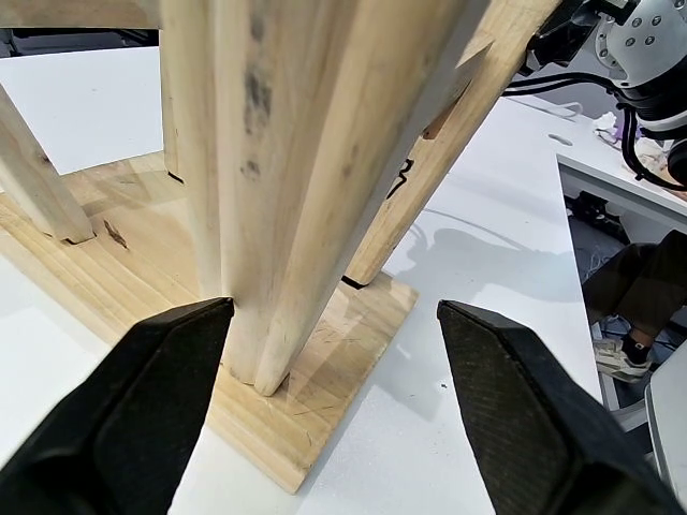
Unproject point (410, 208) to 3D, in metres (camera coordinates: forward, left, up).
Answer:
(0.196, -0.041, 0.044)

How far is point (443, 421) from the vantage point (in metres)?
0.19

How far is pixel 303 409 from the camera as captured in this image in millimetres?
166

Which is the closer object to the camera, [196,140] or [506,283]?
[196,140]

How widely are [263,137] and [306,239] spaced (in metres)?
0.02

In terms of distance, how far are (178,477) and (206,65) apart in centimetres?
8.6

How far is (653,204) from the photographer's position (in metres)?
0.67

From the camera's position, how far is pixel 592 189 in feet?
2.41

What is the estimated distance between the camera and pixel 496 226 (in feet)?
1.25

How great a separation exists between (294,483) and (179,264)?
14.4 centimetres

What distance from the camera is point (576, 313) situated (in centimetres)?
29.6

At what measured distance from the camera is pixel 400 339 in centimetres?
22.3

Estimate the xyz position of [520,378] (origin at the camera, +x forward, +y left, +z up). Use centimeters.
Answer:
(6.0, -3.3, -1.8)

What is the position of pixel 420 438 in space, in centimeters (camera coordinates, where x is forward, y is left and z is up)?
(17.6, -4.1, -8.4)

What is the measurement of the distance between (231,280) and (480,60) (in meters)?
0.16

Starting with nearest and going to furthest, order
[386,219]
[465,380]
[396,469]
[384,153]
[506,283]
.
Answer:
[384,153], [465,380], [396,469], [386,219], [506,283]

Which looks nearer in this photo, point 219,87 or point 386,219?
point 219,87

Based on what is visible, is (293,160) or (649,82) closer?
(293,160)

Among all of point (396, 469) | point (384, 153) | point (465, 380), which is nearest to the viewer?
point (384, 153)

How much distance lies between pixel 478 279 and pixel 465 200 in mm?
156

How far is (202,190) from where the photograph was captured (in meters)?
0.09

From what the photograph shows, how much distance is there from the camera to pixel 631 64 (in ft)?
0.77

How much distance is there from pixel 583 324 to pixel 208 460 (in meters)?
0.31
